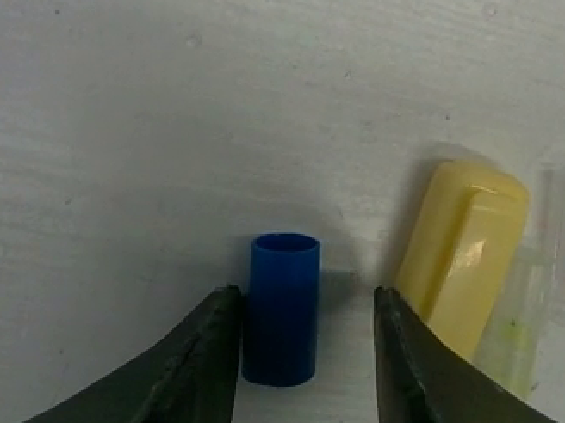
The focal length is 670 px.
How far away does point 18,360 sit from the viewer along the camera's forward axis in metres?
0.15

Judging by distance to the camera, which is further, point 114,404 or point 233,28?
point 233,28

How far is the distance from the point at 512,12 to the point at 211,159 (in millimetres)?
75

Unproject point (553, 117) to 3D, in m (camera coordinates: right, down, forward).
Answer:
(0.065, -0.023, 0.154)

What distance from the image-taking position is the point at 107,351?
5.95 inches

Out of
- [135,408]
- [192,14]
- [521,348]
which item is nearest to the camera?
[135,408]

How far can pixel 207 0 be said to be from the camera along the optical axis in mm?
136

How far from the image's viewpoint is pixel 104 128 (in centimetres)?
13.9

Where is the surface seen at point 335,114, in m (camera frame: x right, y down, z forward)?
(0.012, -0.021, 0.146)

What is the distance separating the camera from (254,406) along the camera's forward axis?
0.16 m

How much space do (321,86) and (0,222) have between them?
71 mm

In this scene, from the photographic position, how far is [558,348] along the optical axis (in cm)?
17.1

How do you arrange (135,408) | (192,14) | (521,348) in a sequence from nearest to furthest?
1. (135,408)
2. (192,14)
3. (521,348)

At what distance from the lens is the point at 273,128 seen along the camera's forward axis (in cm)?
14.4

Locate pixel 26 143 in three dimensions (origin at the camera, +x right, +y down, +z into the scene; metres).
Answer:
(-0.050, -0.014, 0.137)

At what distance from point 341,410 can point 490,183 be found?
0.07 m

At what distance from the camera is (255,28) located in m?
0.14

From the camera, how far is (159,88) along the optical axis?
13.9 cm

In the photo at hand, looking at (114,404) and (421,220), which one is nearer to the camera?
(114,404)

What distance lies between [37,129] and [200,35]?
0.04m

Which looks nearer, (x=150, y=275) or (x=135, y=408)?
(x=135, y=408)

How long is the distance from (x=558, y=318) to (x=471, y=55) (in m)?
0.07

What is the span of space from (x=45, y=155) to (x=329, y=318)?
7.1cm
